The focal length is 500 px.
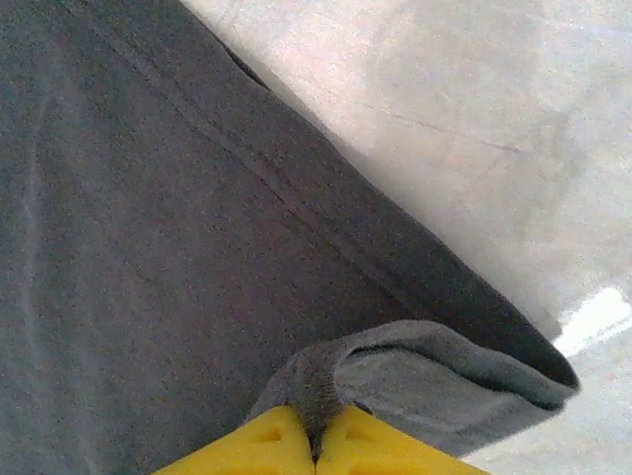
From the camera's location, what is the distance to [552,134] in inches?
4.76

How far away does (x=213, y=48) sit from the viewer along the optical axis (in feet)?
0.439

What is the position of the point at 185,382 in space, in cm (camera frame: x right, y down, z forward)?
(-4.9, 5.4, 18.2)

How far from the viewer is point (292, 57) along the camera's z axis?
0.428 ft

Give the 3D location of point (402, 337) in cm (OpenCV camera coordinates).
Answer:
(2.1, 2.5, 12.3)

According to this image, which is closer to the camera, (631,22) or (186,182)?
(631,22)

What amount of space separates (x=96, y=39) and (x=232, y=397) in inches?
4.93

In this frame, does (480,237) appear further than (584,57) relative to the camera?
Yes

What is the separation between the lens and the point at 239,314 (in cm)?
16.4

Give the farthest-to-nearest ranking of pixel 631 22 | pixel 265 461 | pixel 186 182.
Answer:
pixel 186 182 → pixel 631 22 → pixel 265 461

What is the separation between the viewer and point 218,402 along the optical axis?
18.0 centimetres

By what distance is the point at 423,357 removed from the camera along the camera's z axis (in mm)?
127

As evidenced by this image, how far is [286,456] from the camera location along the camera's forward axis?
0.231ft

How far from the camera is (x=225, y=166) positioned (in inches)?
5.74

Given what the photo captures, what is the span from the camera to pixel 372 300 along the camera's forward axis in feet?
0.484

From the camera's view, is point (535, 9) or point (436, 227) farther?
point (436, 227)

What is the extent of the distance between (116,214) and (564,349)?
145 mm

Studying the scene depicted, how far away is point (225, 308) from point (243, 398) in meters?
0.036

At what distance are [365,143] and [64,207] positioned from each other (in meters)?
0.107

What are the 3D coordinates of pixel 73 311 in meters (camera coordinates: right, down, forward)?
(-0.092, 0.028, 0.185)

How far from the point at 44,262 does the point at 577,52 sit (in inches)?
7.11

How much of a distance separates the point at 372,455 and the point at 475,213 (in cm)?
8.1

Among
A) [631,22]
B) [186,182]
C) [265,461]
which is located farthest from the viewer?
[186,182]
